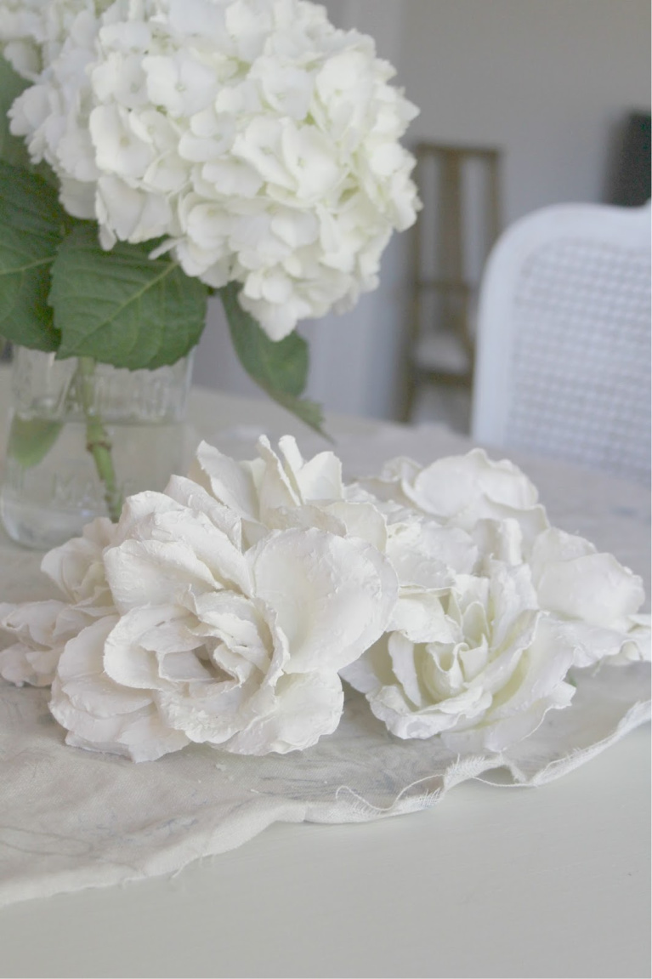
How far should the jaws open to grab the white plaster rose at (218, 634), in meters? 0.120 metres
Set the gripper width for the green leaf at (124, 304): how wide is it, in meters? 0.066 metres
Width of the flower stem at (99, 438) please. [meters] 0.009 metres
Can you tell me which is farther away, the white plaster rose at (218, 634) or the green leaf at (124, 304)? The green leaf
